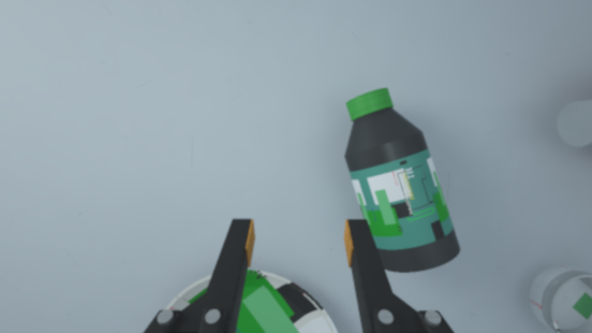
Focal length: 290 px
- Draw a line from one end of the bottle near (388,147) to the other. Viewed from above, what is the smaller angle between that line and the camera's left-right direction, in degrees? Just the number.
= 72
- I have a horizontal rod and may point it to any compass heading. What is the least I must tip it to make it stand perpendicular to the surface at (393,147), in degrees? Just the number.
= 87
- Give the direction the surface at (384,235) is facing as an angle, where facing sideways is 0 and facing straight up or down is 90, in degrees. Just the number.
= 40
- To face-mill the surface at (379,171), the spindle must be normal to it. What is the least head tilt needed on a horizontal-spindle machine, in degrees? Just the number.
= 61
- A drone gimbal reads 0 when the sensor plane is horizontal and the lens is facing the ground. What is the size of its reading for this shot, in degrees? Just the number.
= 2
